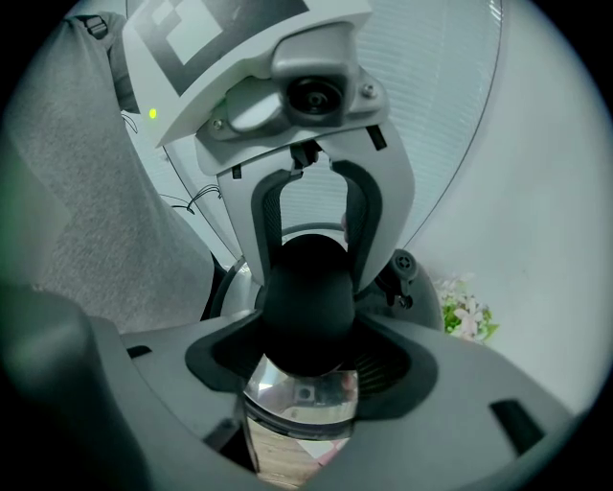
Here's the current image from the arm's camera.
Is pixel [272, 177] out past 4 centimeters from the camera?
yes
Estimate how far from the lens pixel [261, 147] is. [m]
0.077 meters
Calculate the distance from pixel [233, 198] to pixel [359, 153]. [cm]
9.0 centimeters
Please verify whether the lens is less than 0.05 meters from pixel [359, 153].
no
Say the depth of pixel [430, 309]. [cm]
9.2 centimeters
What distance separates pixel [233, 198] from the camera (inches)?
3.8 inches
